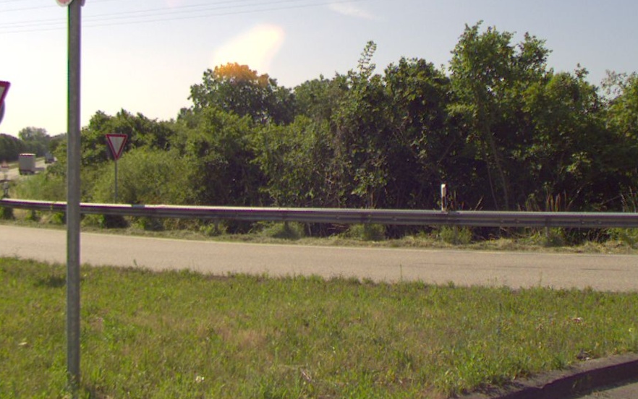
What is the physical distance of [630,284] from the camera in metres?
10.2

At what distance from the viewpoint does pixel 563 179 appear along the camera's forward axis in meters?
22.9

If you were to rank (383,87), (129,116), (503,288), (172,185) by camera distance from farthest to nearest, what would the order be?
(129,116), (172,185), (383,87), (503,288)

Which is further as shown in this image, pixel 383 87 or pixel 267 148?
pixel 383 87

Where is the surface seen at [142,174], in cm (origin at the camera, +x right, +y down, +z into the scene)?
(-901, -124, 3631)

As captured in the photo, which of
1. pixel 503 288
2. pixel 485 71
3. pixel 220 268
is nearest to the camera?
pixel 503 288

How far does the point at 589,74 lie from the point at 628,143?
2339 mm

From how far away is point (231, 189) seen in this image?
95.4 feet

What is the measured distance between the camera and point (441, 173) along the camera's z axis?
78.7 feet

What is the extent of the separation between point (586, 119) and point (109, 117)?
4283 cm

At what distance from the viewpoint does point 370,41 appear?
2208 cm

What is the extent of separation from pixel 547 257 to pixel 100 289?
852 centimetres

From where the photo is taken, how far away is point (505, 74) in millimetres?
20655

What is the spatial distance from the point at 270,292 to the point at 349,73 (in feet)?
55.0

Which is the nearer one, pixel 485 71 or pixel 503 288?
pixel 503 288

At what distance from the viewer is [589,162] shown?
21174 mm

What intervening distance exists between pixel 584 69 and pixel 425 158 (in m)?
5.37

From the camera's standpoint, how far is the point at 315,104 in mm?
24844

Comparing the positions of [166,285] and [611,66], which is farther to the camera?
[611,66]

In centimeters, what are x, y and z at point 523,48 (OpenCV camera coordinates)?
(606, -434, 2142)

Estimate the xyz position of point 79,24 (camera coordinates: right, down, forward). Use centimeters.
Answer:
(-141, -99, 415)

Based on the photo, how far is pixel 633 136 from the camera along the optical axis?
2369 cm

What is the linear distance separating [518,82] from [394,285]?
46.9 feet
